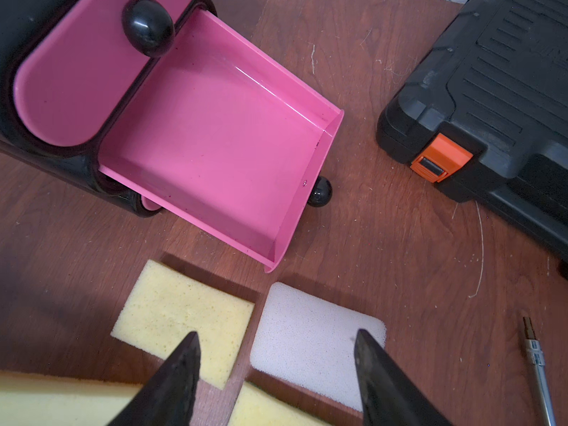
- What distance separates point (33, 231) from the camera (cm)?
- approx. 25.7 centimetres
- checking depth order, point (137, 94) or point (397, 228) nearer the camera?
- point (137, 94)
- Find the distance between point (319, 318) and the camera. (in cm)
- approx. 22.4 centimetres
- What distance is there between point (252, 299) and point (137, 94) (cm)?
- approx. 20.9 centimetres
